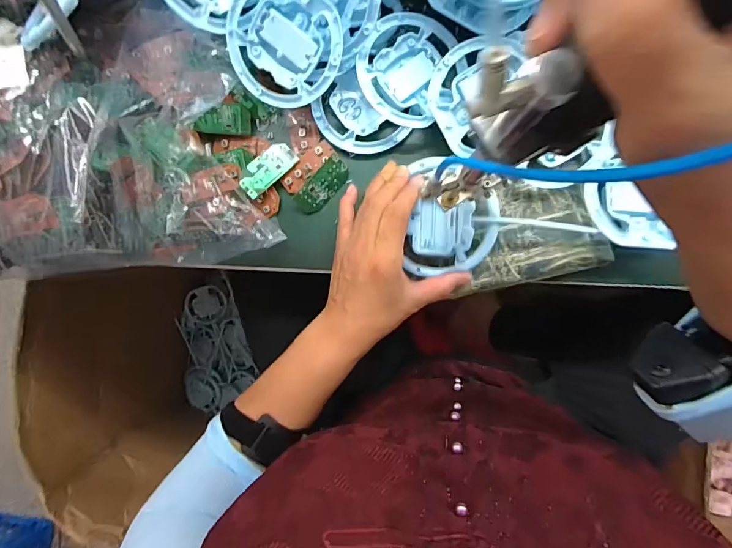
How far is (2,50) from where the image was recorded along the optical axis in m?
0.34

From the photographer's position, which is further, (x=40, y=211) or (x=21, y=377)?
(x=21, y=377)

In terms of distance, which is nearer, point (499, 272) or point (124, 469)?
point (499, 272)

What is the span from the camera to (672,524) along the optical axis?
194 mm

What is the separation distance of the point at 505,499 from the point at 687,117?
197mm

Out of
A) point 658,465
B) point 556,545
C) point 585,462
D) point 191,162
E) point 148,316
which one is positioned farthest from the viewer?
point 148,316

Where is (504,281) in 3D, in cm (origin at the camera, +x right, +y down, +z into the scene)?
(12.8, 0.7, 39.0)

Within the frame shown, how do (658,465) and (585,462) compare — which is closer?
(585,462)

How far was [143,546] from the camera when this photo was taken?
0.972 feet

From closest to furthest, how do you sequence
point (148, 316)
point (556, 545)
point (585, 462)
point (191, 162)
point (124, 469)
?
point (556, 545) → point (585, 462) → point (191, 162) → point (124, 469) → point (148, 316)

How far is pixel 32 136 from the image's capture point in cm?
33.8

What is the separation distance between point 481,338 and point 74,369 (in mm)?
736

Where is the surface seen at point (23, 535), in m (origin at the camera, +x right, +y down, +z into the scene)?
(-0.958, 0.732, 1.179)

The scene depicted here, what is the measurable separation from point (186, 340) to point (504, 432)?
99.2 centimetres

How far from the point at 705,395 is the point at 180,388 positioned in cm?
111.3

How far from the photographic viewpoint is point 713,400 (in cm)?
18.8

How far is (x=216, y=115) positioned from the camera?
0.41m

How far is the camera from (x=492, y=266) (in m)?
0.39

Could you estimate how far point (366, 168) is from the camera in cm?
42.9

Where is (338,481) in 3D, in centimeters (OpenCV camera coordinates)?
(-1.6, 11.9, 24.2)

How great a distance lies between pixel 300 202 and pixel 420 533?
300mm

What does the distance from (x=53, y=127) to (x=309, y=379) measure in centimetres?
28.9

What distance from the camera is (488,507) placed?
22.3 centimetres
